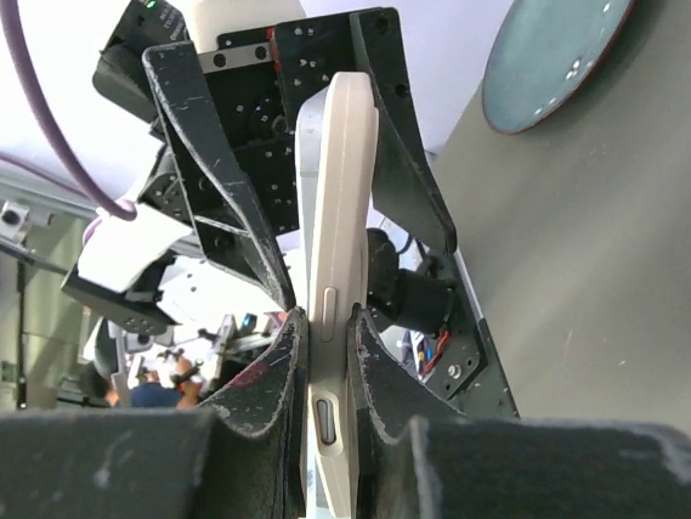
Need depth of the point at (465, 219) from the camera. ~56.0 cm
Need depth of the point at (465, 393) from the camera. ~46.0 cm
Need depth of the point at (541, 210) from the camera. ~43.0 cm
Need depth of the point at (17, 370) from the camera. ~425.0 cm
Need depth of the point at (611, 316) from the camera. ~32.5 cm
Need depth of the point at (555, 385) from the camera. ~35.5 cm
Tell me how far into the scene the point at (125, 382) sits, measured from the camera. ~71.0 cm
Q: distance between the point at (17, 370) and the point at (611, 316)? ~511.7 cm
